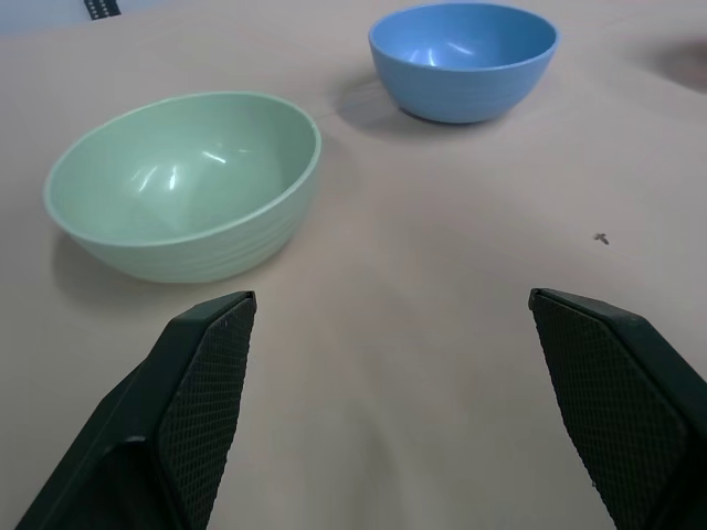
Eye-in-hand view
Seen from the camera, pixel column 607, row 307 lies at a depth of 8.1 cm.
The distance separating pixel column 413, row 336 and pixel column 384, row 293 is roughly 3.0 cm.
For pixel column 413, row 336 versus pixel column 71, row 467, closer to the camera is pixel column 71, row 467.
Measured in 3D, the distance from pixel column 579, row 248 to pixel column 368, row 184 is 13.3 cm.
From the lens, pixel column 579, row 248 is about 23.7 cm away.
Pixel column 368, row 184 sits 28.9 cm from the camera.
